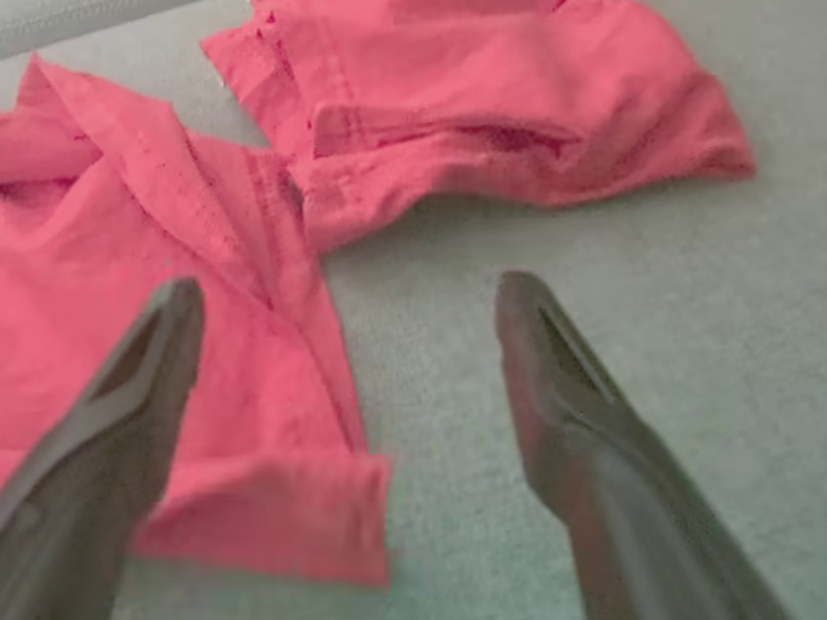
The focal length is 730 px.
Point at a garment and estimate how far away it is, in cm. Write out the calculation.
Location: (446, 65)
Edge pixels: (245, 107), (675, 32)
Apparent size = sqrt((675 - 245)^2 + (107 - 32)^2) = 436 px
Actual size ≈ 15.7 cm
Depth = focal length * actual size / apparent size = 730 * 15.7 / 436 = 26.3 cm
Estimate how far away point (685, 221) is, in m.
0.23
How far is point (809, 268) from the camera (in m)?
0.21
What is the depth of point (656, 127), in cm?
22.7
